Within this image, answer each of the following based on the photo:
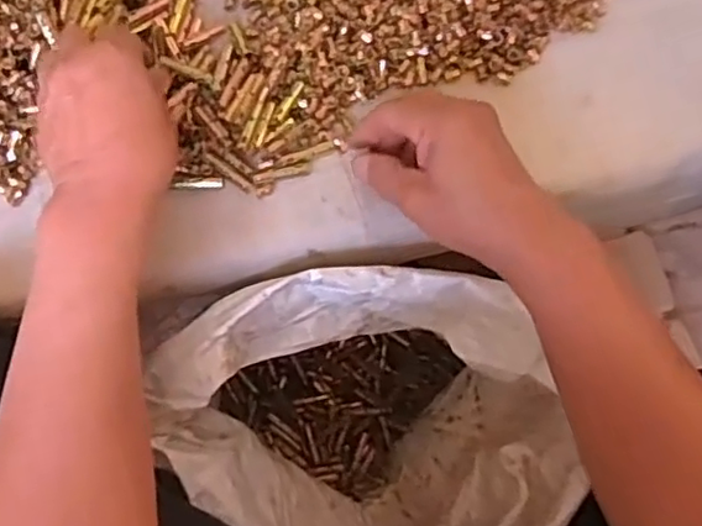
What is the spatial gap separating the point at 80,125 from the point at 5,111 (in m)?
0.128

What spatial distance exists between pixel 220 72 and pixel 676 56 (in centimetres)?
33.6

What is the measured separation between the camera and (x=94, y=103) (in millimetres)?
389

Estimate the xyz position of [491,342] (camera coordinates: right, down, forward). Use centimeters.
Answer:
(9.5, 5.4, 53.2)

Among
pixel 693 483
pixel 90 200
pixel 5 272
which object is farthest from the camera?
pixel 5 272

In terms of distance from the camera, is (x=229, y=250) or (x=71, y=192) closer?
(x=71, y=192)

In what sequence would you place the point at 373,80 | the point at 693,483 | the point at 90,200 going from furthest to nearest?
the point at 373,80 → the point at 693,483 → the point at 90,200

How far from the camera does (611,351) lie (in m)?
0.425

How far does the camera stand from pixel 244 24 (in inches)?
20.80

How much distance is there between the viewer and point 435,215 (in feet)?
1.496

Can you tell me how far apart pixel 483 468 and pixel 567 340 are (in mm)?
253

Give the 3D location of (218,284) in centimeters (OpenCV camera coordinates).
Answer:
(-9.4, 1.4, 50.6)

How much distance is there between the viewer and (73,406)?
33.9 cm

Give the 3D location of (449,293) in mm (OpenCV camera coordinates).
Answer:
(64, 19, 509)

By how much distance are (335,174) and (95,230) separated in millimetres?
191

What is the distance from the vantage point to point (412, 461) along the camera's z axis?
785 mm

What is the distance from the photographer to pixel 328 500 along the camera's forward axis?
0.638 m

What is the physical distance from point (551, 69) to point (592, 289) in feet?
0.661

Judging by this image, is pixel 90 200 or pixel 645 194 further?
pixel 645 194

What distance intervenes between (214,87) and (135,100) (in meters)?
0.124

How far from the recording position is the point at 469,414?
75.1 cm

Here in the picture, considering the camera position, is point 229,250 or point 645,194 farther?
point 645,194

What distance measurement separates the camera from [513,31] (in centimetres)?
54.1
